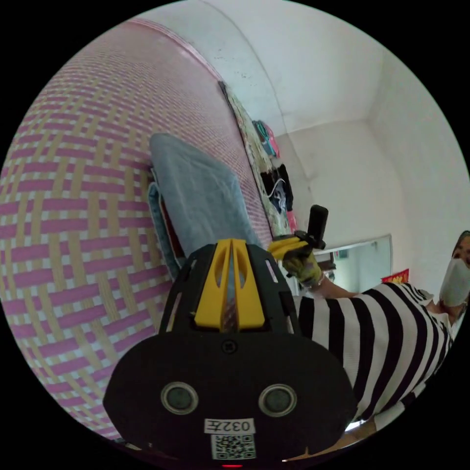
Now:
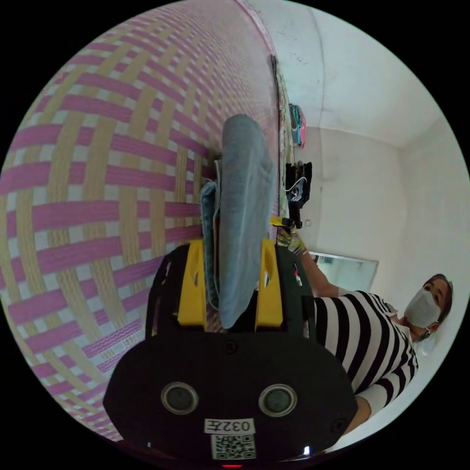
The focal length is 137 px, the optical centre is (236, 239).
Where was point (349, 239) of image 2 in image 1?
[353, 225]
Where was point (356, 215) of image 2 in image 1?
[351, 199]
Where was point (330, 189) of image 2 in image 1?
[318, 185]
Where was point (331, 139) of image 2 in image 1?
[301, 139]
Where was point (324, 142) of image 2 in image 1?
[296, 144]
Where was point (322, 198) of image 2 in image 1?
[313, 196]
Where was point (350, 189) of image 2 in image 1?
[336, 177]
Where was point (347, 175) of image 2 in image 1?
[328, 165]
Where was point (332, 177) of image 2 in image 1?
[315, 173]
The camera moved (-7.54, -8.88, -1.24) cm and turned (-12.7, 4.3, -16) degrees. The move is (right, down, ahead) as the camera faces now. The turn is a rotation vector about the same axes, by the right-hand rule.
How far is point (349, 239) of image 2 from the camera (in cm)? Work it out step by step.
Same point in image 1: (353, 225)
Lens distortion: too large to triangulate
Depth ≈ 167.6 cm
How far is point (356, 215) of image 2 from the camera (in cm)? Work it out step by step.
Same point in image 1: (351, 199)
Lens distortion: too large to triangulate
Depth ≈ 156.3 cm
